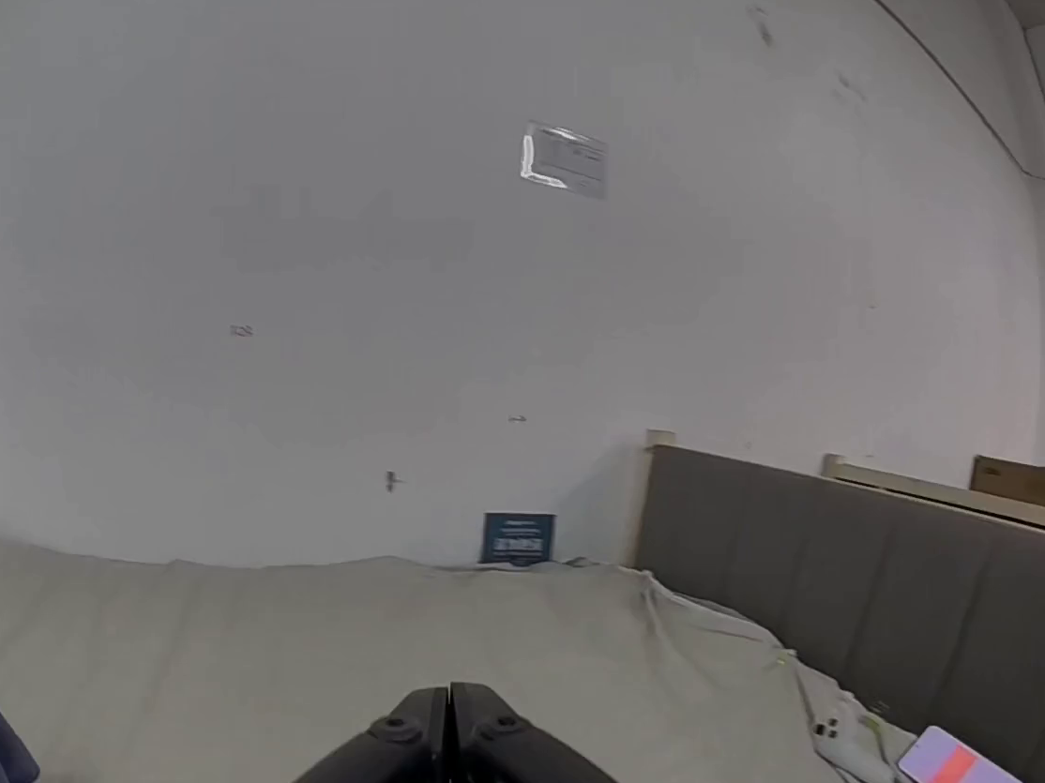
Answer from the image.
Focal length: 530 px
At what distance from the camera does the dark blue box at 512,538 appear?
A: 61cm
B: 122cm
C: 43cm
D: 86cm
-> B
